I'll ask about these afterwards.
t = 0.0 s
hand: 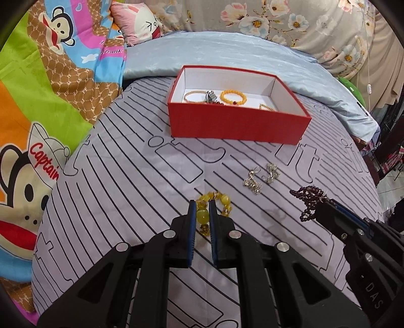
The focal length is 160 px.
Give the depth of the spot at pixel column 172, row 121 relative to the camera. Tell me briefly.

22.2 centimeters.

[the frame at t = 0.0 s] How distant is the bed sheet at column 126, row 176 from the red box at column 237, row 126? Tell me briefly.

17.8 centimeters or so.

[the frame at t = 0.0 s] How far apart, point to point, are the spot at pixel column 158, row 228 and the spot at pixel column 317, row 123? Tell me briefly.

Close to 41.3 centimeters.

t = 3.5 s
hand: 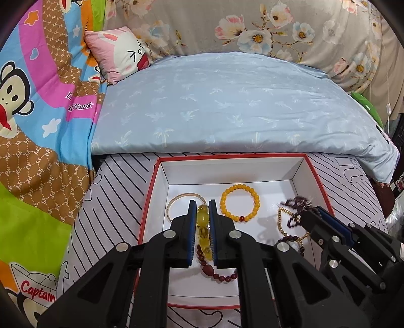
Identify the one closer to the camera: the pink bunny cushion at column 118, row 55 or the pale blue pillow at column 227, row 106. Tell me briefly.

Should be the pale blue pillow.

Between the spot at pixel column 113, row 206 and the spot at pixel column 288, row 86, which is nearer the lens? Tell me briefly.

Should be the spot at pixel column 113, row 206.

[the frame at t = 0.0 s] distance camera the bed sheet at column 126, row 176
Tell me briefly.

Looks like 19.9 centimeters.

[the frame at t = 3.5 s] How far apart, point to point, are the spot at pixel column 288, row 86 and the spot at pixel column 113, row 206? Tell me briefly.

Approximately 67.9 centimeters.

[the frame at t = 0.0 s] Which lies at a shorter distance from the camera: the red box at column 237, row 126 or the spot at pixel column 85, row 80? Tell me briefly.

Looks like the red box at column 237, row 126.

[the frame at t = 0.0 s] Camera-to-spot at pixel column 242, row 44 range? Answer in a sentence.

It's roughly 69.0 centimeters from the lens.

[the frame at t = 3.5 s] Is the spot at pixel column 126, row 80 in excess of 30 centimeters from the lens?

Yes.

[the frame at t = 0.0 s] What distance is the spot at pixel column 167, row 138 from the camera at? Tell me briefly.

24.7 centimeters or so.

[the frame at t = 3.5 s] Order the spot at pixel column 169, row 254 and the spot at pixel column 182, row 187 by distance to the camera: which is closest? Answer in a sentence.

The closer one is the spot at pixel column 169, row 254.

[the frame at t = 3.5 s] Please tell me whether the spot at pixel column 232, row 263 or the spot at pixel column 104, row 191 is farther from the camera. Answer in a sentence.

It would be the spot at pixel column 104, row 191.

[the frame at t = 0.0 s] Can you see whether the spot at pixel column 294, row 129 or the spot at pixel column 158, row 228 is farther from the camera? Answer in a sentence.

The spot at pixel column 294, row 129 is farther.

